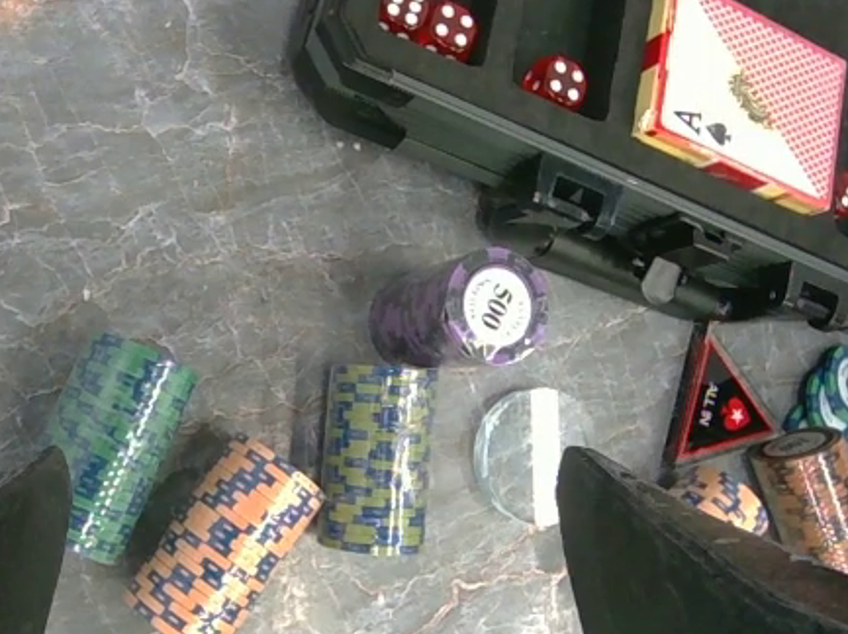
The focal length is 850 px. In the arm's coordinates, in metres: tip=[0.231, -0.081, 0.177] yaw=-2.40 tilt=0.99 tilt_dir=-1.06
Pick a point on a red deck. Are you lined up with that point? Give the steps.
Red deck: at (749, 92)
Where the gripper would land if it went straight down: (173, 447)
Gap right in the picture ≈ 0.208 m
Gap up in the picture ≈ 0.131 m
Picture right, in the arm's axes = (cos(yaw), sin(yaw)) = (cos(-2.40), sin(-2.40)) = (-0.737, -0.675)
Picture up, in the arm's axes = (-sin(yaw), cos(yaw)) = (0.675, -0.737)
Move = gap right × picture right + gap up × picture up = 0.208 × (-0.737, -0.675) + 0.131 × (0.675, -0.737) = (-0.065, -0.237) m
Target = tip + move = (0.231, -0.081) + (-0.065, -0.237) = (0.166, -0.318) m
Distance to move = √((-0.065)² + (-0.237)²) = 0.246 m
Lined up (within 0.02 m)? 0.246 ≥ 0.02, so no
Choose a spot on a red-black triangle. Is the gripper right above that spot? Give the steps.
Red-black triangle: at (711, 407)
Where the gripper would land if it went straight down: (173, 447)
Gap right in the picture ≈ 0.252 m
Gap up in the picture ≈ 0.015 m
Picture right, in the arm's axes = (cos(yaw), sin(yaw)) = (cos(-2.40), sin(-2.40)) = (-0.737, -0.675)
Picture up, in the arm's axes = (-sin(yaw), cos(yaw)) = (0.675, -0.737)
Move = gap right × picture right + gap up × picture up = 0.252 × (-0.737, -0.675) + 0.015 × (0.675, -0.737) = (-0.176, -0.181) m
Target = tip + move = (0.231, -0.081) + (-0.176, -0.181) = (0.055, -0.262) m
Distance to move = √((-0.176)² + (-0.181)²) = 0.252 m
Lined up (within 0.02 m)? 0.252 ≥ 0.02, so no
